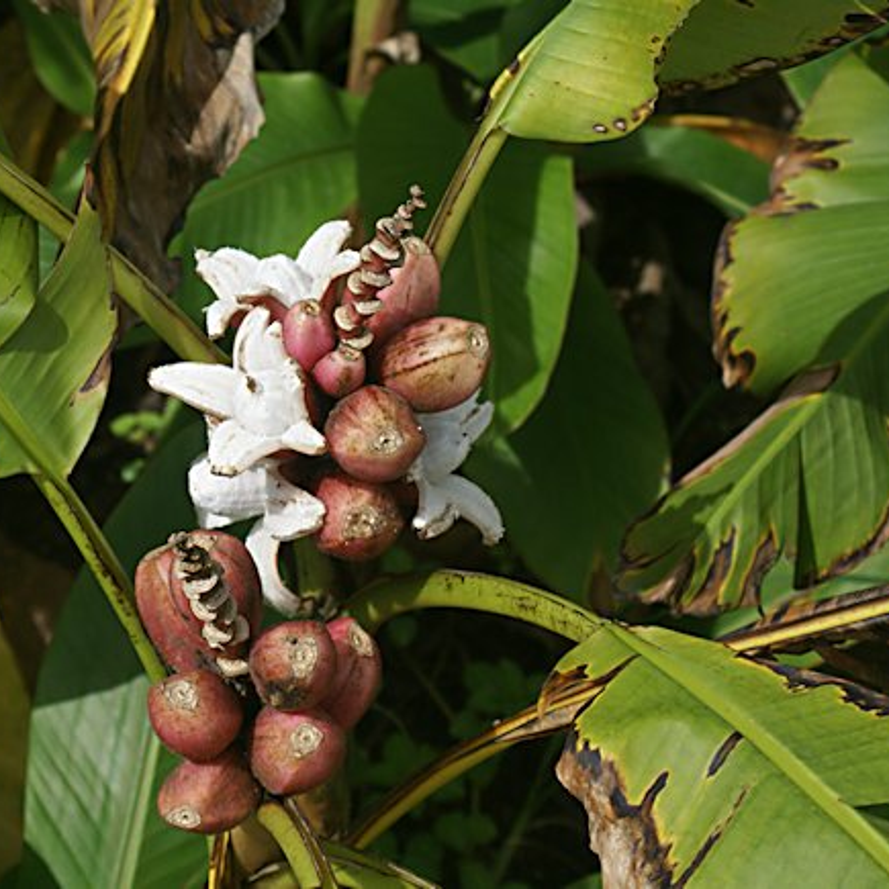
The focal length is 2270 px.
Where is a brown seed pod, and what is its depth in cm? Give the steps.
Position in the image: (199, 599)
Edge pixels: (195, 669), (201, 530)
Span in pixels = √((201 − 195)² + (669 − 530)²) = 139 px
Physical span ≈ 4.5 cm
Depth = focal length × physical span / span in pixels = 2270 × 4.5 / 139 = 73.5 cm
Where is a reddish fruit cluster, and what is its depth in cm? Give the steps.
Position in the image: (379, 381)
Edge pixels: (354, 560), (415, 189)
Span in pixels = √((415 − 354)² + (560 − 189)²) = 376 px
Physical span ≈ 12.4 cm
Depth = focal length × physical span / span in pixels = 2270 × 12.4 / 376 = 74.9 cm
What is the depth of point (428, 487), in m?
0.774
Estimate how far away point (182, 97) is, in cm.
85.9
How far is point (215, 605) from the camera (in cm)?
71.0
